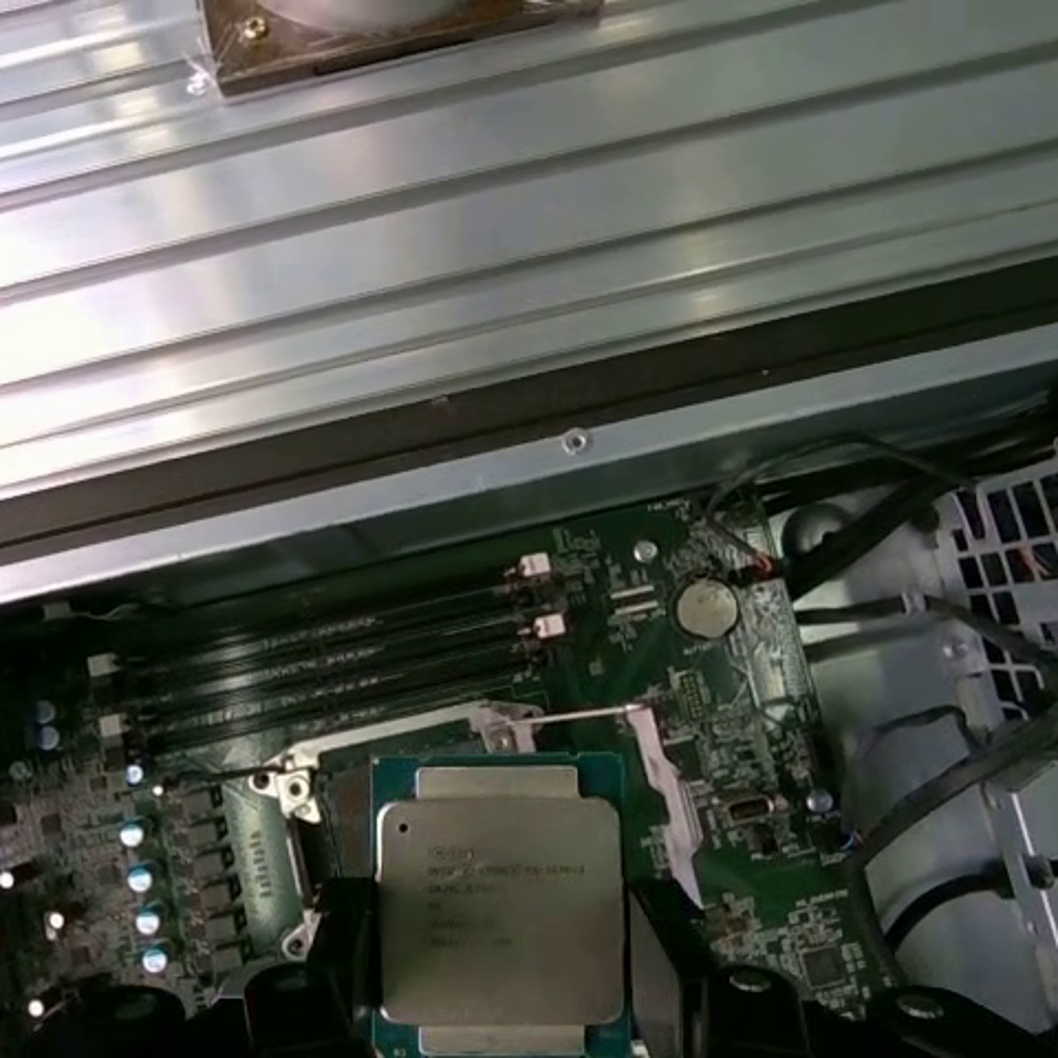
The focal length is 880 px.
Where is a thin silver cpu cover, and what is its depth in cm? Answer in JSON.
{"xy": [497, 887], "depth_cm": 14.6}
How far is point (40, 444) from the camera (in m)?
0.335
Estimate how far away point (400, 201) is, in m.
0.339
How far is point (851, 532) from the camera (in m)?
0.309
